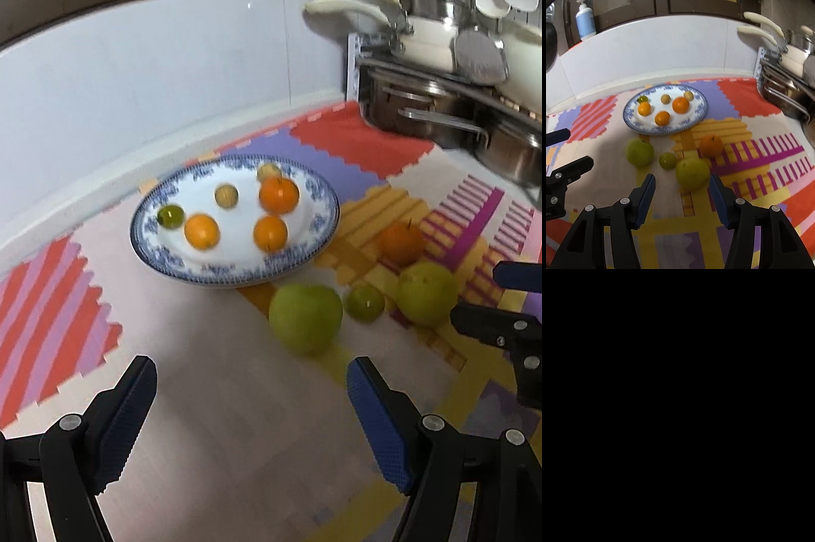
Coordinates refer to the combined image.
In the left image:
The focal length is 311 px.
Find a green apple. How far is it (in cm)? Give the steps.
Pixel: (306, 318)
Opposite edges: (269, 320), (342, 320)
Size in pixels = 342 - 269 = 73 px
Physical size ≈ 4.8 cm
Distance from the camera = focal length × physical size / size in pixels = 311 × 4.8 / 73 = 20.4 cm
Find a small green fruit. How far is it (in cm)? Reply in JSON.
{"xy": [365, 302], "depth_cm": 21.5}
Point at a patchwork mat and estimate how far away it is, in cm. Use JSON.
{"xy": [43, 311], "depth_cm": 26.3}
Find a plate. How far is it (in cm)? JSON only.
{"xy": [321, 210], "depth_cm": 30.6}
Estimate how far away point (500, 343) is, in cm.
10.4
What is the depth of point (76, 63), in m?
0.233
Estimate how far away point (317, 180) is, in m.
0.340
